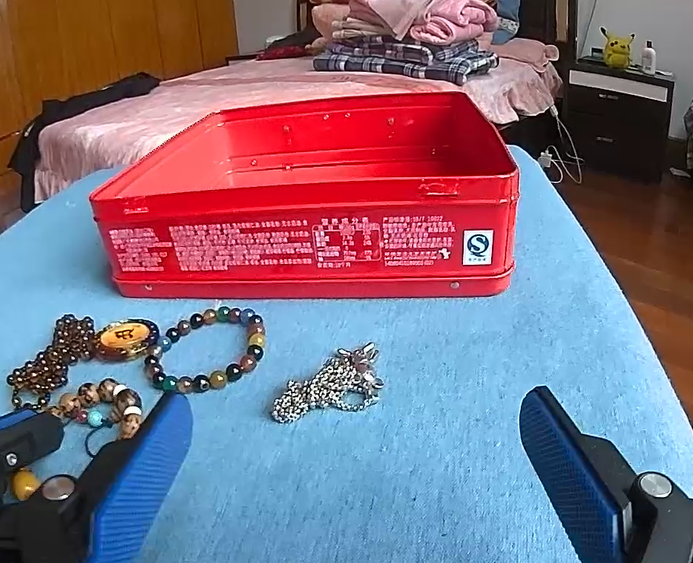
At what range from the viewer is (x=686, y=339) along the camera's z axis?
2.858 ft

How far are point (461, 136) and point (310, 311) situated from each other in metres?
0.232

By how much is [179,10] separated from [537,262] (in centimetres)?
375.0

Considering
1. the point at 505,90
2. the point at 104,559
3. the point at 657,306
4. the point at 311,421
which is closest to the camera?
the point at 104,559

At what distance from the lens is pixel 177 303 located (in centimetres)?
26.0

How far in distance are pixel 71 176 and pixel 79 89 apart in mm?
2031

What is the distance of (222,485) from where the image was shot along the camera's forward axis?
15.4 cm

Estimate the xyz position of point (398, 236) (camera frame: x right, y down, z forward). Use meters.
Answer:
(0.026, -0.022, 0.225)

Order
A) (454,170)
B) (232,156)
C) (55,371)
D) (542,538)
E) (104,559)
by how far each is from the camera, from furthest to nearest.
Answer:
(232,156), (454,170), (55,371), (542,538), (104,559)

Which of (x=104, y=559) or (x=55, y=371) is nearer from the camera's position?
(x=104, y=559)

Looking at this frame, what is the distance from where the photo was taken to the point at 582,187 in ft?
5.449

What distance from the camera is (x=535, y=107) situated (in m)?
1.679

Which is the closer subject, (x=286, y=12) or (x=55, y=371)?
(x=55, y=371)

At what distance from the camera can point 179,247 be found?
244mm

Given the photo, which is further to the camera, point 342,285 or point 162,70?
point 162,70

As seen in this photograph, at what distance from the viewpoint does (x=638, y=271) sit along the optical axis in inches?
44.55

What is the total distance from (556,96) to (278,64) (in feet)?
4.274

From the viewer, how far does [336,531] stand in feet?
0.448

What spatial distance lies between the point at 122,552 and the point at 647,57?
2.143m

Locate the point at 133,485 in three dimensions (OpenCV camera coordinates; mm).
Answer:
(-42, 41, 77)

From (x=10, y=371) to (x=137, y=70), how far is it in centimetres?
345.9

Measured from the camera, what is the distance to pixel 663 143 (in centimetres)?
151.6

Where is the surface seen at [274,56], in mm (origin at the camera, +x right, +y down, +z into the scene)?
(-417, -1287, 2375)
